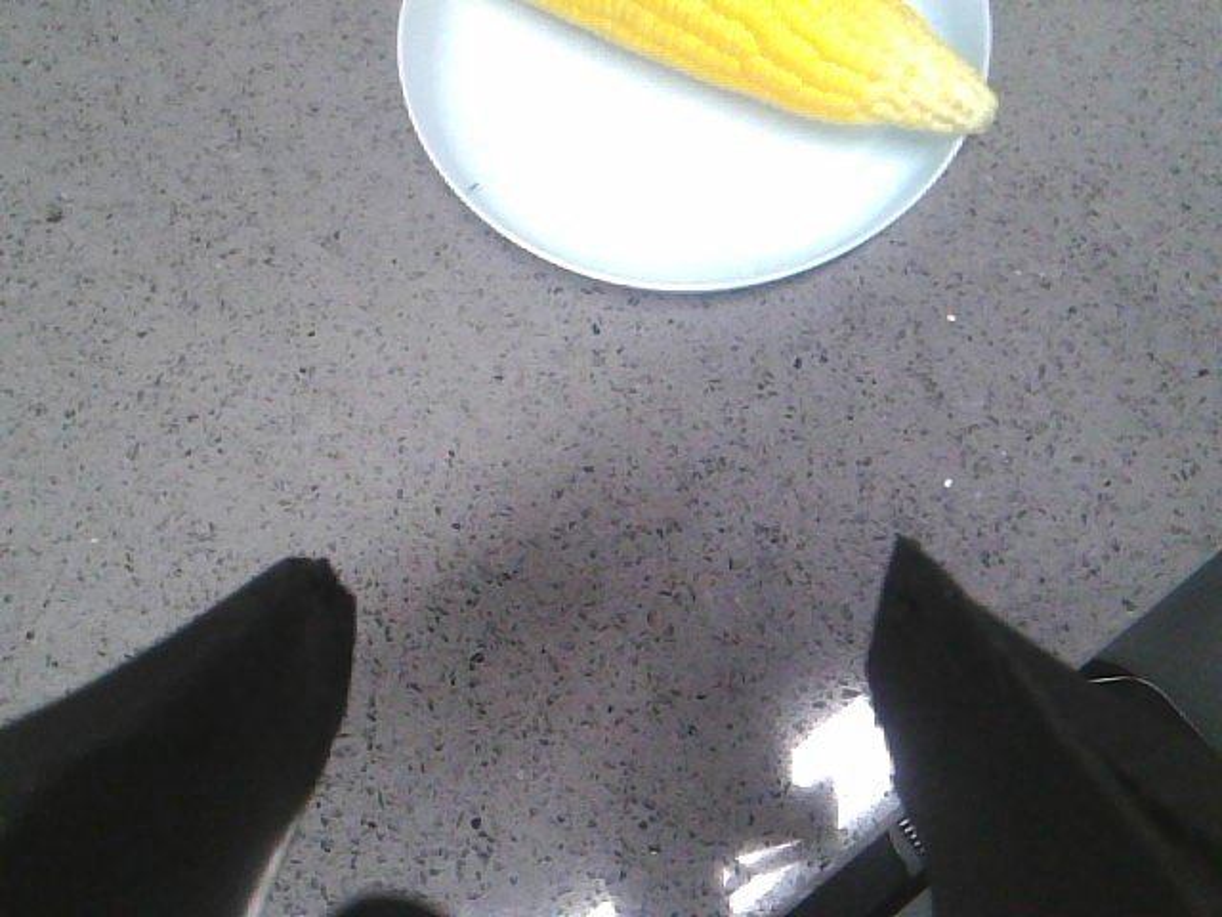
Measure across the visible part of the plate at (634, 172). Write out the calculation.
Actual size ~ 15.0 cm
Edges: (404, 92), (870, 236)
Apparent size = sqrt((870 - 404)**2 + (236 - 92)**2) = 488 px
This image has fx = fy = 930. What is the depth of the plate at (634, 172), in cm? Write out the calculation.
Distance from the camera = focal length * actual size / apparent size = 930 * 15.0 / 488 = 28.6 cm
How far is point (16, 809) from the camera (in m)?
0.062
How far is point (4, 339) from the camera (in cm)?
29.8
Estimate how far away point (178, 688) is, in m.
0.079
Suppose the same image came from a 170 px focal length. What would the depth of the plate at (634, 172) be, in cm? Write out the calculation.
Distance from the camera = focal length * actual size / apparent size = 170 * 15.0 / 488 = 5.2 cm
